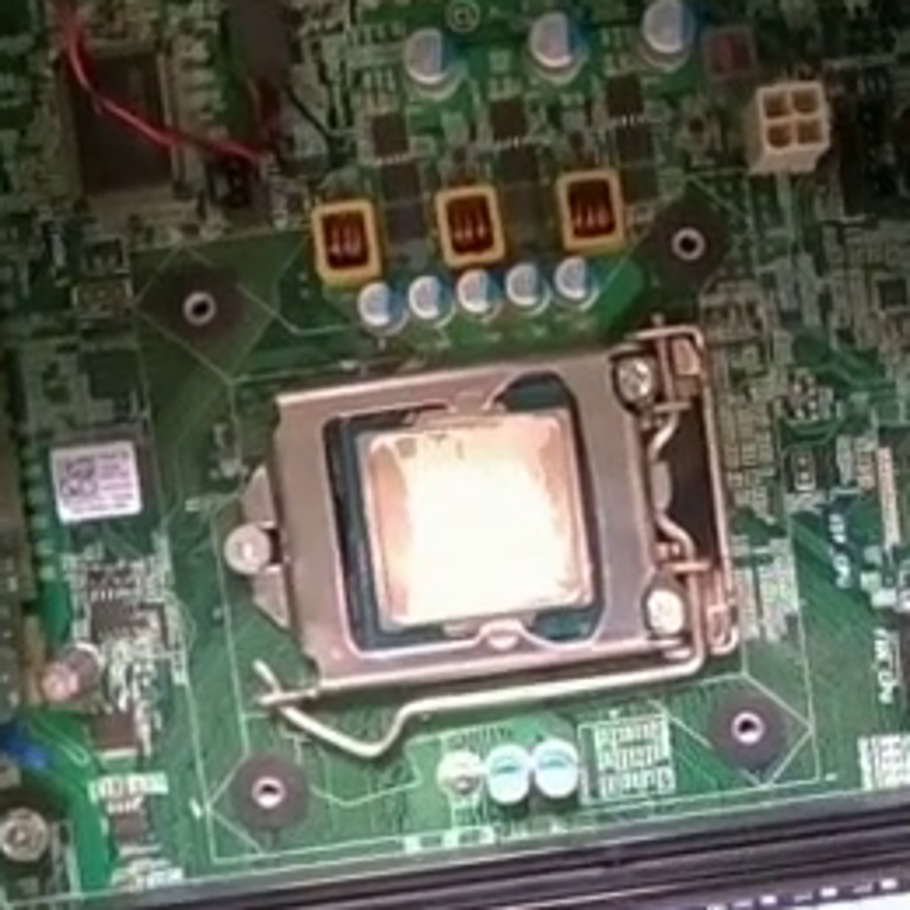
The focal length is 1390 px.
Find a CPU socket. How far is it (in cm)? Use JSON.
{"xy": [488, 530], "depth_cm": 20.9}
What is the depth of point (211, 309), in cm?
21.1
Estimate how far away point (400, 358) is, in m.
0.209
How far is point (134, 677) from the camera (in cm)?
21.4
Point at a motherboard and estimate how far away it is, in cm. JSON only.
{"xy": [348, 257], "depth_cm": 20.6}
